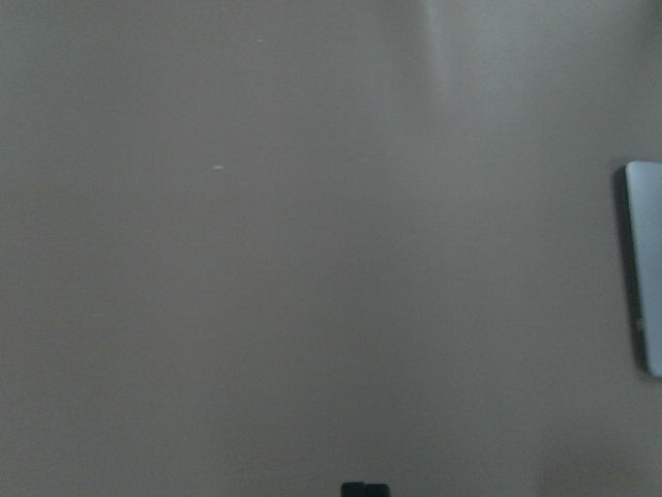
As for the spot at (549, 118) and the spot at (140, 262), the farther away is the spot at (549, 118).
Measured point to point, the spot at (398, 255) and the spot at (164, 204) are 7.8 inches apart.
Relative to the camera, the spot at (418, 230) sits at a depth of 16.5 inches.
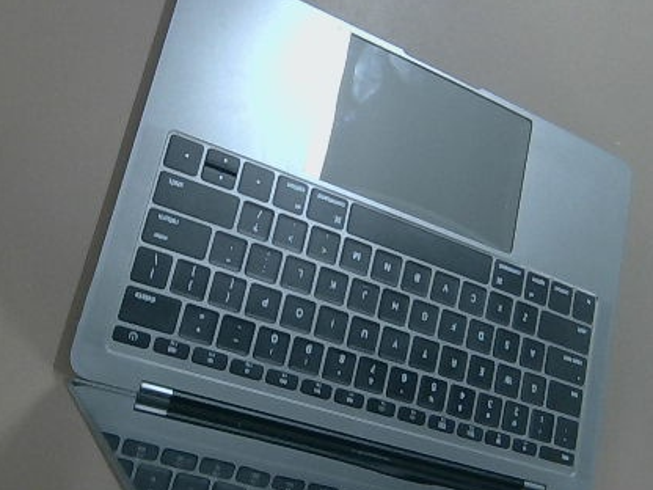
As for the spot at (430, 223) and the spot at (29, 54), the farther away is the spot at (430, 223).
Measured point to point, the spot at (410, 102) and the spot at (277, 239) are 4.5 inches apart.
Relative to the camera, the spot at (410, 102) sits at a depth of 16.1 inches.
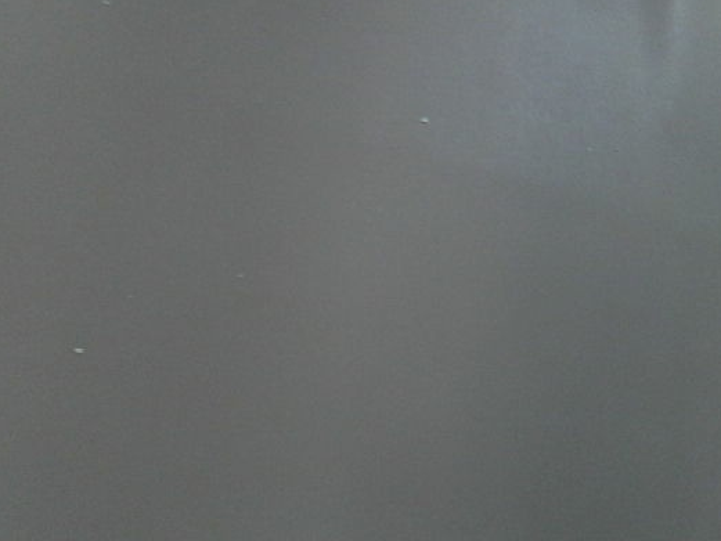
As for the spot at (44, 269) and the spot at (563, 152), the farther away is the spot at (563, 152).
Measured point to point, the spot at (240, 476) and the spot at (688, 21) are 19.6 inches apart.
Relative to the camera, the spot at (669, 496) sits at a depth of 17.9 inches.
